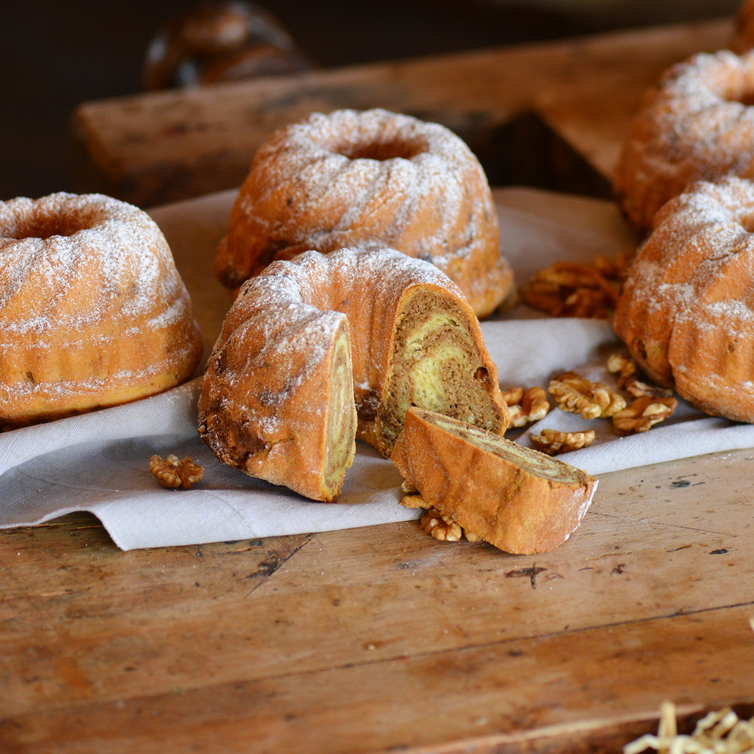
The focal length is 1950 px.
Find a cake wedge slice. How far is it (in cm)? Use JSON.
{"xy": [492, 482], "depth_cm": 87.1}
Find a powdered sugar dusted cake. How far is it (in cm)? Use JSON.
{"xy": [341, 364], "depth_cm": 90.1}
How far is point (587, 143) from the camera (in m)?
1.297
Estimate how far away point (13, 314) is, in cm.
91.1
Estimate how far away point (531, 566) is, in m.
0.878
